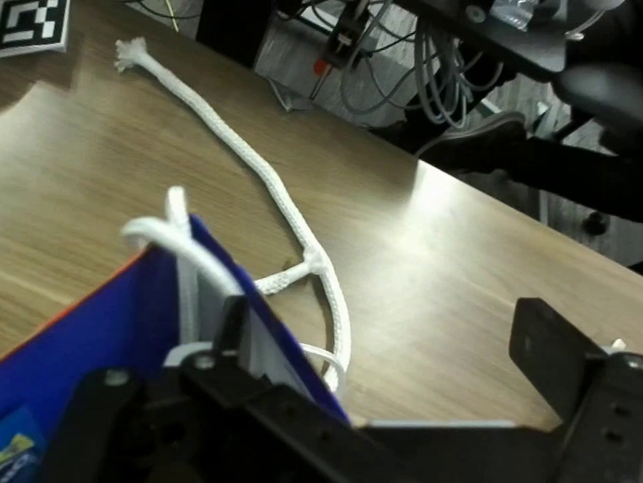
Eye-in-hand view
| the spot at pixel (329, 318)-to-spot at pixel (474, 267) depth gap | 82 mm. |
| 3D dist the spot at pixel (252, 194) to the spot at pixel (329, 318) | 131 mm. |
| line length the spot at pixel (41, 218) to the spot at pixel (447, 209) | 384 mm. |
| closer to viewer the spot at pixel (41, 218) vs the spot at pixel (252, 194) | The spot at pixel (41, 218). |
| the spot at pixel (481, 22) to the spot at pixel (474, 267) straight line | 230 mm. |
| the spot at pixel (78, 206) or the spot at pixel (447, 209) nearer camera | The spot at pixel (78, 206). |
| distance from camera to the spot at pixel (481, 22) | 453 mm. |
